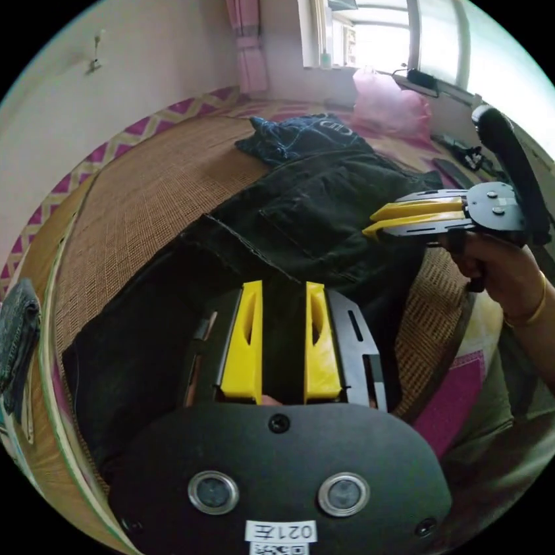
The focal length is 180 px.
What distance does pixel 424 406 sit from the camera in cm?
11.9

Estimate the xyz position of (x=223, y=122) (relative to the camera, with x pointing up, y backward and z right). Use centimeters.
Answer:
(82.4, -77.3, -29.6)

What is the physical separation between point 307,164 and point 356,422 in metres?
0.372

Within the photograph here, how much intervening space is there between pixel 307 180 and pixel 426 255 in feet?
0.733

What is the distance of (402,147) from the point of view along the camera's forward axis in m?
0.432

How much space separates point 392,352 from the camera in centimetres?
15.3

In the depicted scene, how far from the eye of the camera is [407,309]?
0.173 meters

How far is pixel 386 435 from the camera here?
0.038 meters

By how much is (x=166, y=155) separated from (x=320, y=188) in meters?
0.725

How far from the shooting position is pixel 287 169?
30.9 cm

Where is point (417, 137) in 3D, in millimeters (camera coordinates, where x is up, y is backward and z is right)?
(586, -499, 568)

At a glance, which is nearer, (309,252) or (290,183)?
(309,252)

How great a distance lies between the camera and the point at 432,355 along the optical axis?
0.142 m

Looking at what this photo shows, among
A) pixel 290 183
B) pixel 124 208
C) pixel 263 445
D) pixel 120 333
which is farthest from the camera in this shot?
pixel 124 208

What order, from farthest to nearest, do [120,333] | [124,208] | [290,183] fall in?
[124,208], [290,183], [120,333]

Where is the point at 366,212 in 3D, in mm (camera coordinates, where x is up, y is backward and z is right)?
(96, -247, 130)

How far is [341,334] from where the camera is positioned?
8.1 cm

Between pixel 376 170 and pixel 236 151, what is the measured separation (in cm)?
38.5

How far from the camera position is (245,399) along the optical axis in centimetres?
6.0

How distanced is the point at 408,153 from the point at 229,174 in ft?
1.736

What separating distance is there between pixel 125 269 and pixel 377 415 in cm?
37.5

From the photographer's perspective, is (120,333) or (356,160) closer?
(120,333)

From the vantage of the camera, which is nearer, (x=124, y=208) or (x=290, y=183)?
(x=290, y=183)
